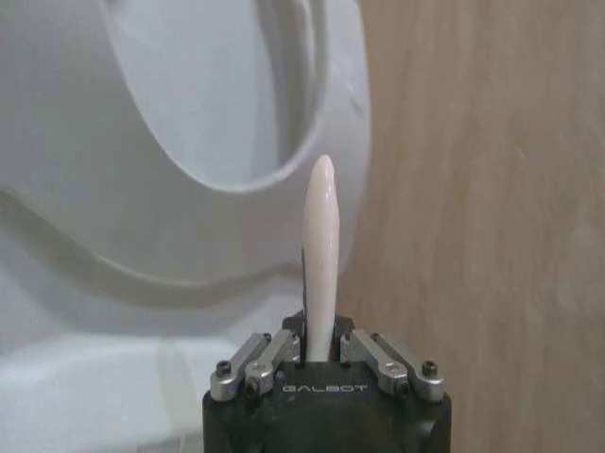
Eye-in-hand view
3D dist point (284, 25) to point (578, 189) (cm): 47
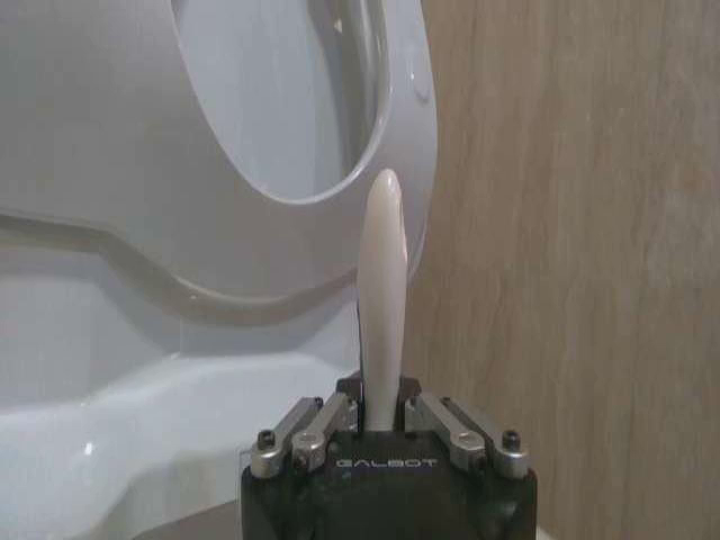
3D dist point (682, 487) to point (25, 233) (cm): 69
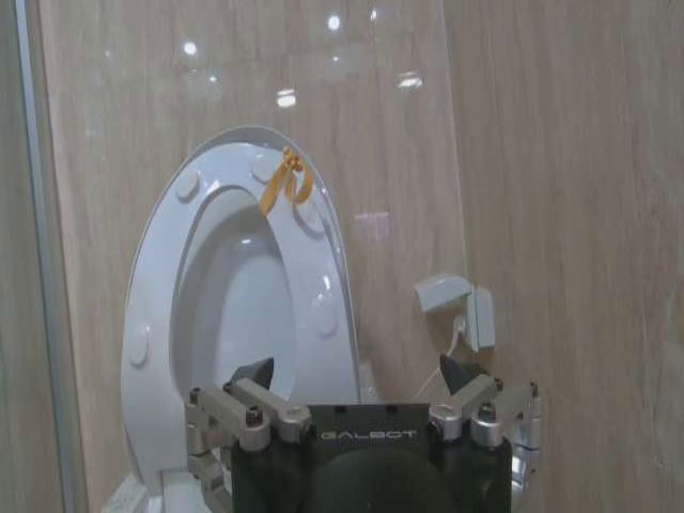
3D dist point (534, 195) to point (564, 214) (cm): 9
